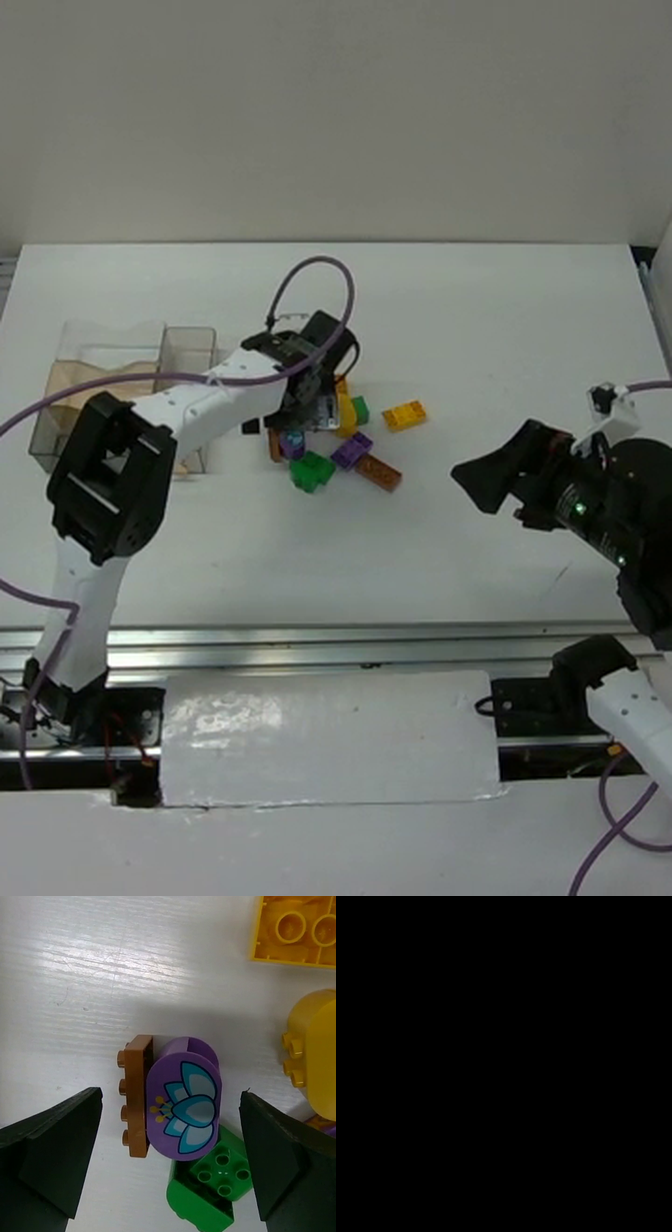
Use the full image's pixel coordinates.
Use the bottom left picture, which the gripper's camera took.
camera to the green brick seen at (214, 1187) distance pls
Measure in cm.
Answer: about 17.6 cm
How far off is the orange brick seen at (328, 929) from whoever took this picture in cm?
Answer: about 12.7 cm
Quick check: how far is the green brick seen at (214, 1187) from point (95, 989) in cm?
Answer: about 13.7 cm
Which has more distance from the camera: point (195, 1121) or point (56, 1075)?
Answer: point (56, 1075)
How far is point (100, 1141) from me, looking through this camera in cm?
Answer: about 19.9 cm
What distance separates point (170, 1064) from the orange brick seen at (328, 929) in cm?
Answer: about 9.5 cm
